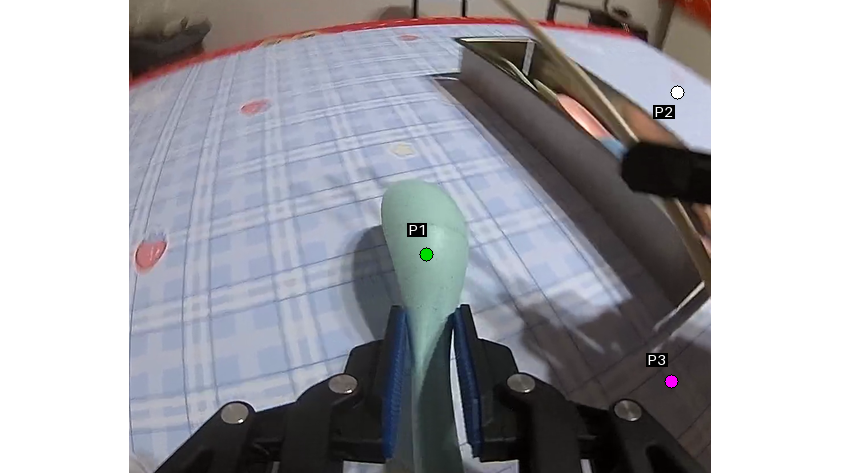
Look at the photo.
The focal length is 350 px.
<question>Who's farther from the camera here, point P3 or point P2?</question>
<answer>Point P2</answer>
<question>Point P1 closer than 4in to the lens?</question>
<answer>Nope</answer>
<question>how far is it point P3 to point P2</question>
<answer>17.9in</answer>
